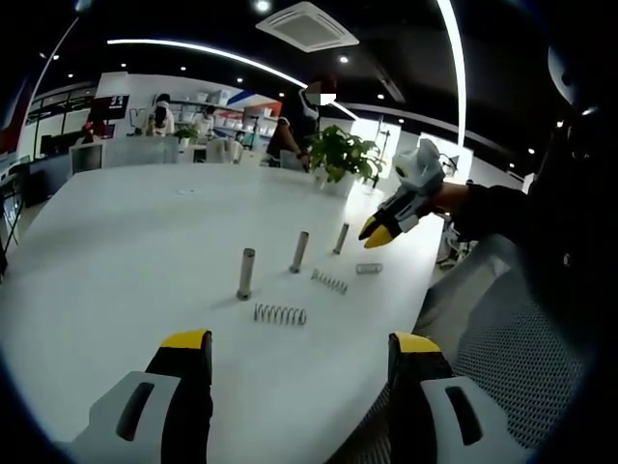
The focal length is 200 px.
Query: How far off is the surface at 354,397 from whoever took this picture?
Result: 5.1 in
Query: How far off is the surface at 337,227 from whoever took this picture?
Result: 20.6 in
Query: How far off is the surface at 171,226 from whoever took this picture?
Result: 11.9 in
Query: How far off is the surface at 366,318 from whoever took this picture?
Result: 9.0 in
